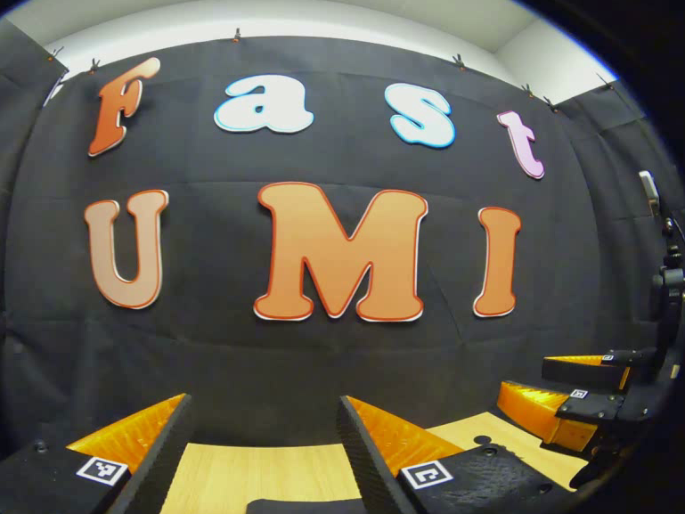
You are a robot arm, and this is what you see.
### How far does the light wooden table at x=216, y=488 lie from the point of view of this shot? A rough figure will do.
0.31 meters.

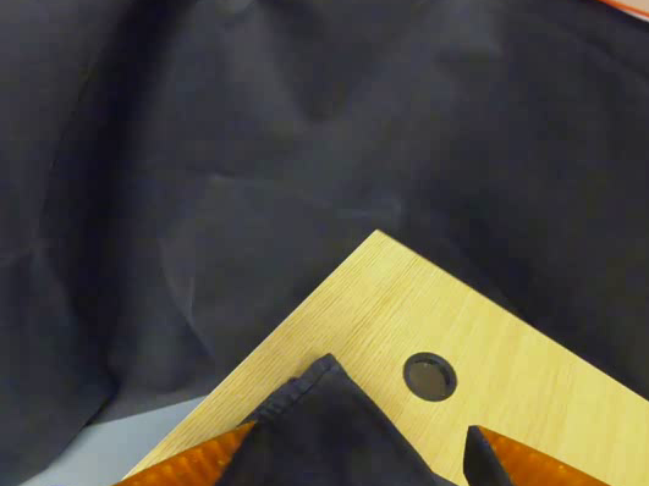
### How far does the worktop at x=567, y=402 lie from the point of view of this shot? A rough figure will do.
0.33 meters.

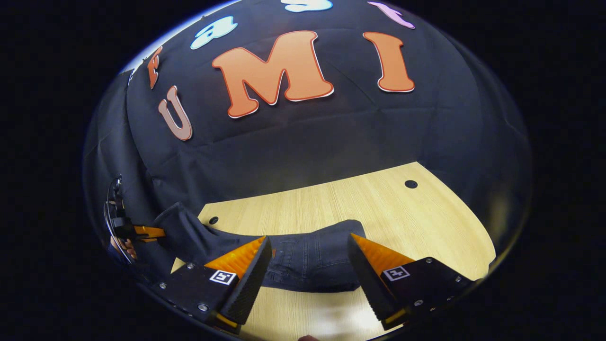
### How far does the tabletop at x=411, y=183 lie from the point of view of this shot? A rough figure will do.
0.47 meters.

